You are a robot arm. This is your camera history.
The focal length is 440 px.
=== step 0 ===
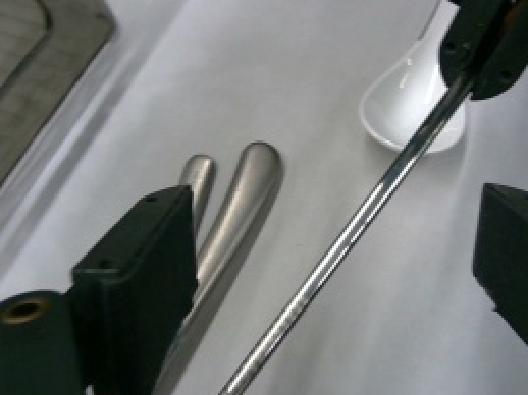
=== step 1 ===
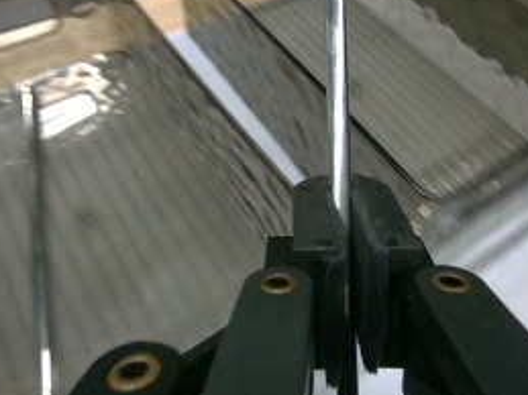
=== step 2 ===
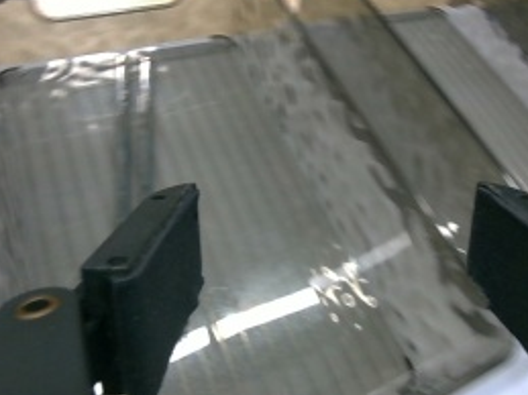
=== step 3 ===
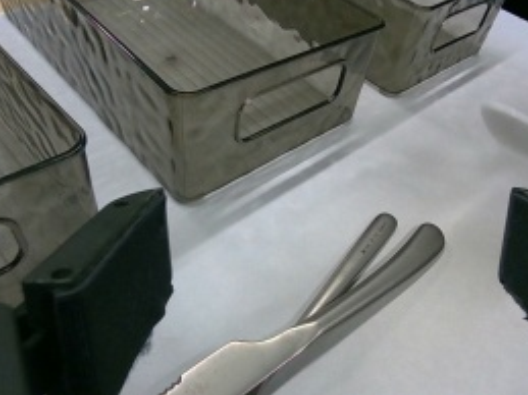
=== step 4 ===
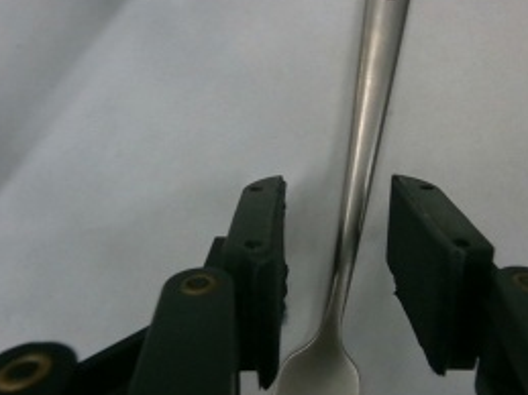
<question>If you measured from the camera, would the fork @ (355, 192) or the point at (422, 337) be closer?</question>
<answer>The point at (422, 337).</answer>
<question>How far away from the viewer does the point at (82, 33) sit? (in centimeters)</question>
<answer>12.4 cm.</answer>
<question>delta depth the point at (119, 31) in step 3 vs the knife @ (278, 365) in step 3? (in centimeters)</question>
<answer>17.1 cm.</answer>
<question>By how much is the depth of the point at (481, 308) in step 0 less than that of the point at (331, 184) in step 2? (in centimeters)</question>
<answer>7.6 cm.</answer>
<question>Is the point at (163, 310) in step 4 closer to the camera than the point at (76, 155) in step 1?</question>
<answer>Yep.</answer>
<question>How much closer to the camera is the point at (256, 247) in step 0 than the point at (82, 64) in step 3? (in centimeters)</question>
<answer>9.4 cm.</answer>
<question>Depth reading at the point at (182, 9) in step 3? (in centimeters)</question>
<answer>39.9 cm.</answer>
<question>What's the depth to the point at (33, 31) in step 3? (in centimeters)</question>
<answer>32.3 cm.</answer>
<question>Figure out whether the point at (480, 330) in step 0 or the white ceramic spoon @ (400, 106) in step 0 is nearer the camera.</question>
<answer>The point at (480, 330) in step 0.</answer>
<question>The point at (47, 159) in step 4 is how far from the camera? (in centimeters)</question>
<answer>12.4 cm.</answer>
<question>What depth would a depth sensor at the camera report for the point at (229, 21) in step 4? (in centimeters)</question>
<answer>12.2 cm.</answer>
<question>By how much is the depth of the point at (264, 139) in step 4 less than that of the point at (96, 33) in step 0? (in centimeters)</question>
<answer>9.8 cm.</answer>
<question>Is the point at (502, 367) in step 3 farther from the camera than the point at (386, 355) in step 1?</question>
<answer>Yep.</answer>
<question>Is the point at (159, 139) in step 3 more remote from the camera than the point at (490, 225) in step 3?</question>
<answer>Nope.</answer>
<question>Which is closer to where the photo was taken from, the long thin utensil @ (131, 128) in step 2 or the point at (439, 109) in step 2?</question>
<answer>The point at (439, 109) in step 2.</answer>
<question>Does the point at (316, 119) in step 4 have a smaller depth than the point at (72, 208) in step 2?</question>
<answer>Yep.</answer>
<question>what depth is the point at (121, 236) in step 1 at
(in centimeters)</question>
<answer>24.9 cm.</answer>
